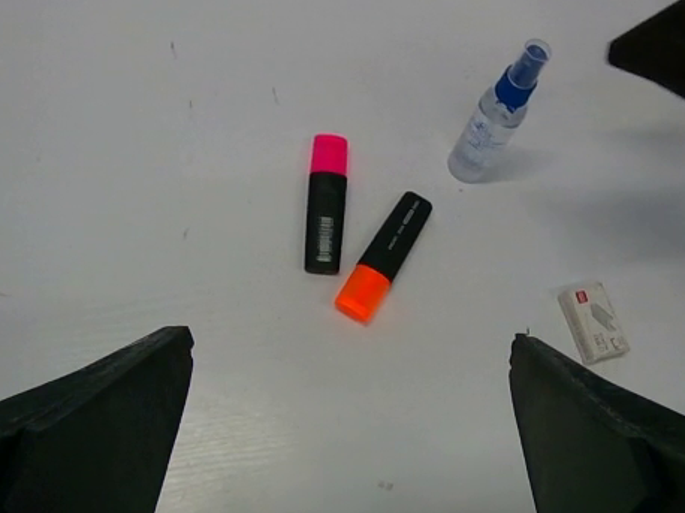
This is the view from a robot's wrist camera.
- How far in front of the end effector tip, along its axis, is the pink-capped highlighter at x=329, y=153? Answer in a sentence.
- The pink-capped highlighter at x=329, y=153 lies ahead of the gripper tips, along the gripper axis, by 0.26 m.
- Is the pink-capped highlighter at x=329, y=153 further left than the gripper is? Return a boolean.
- true
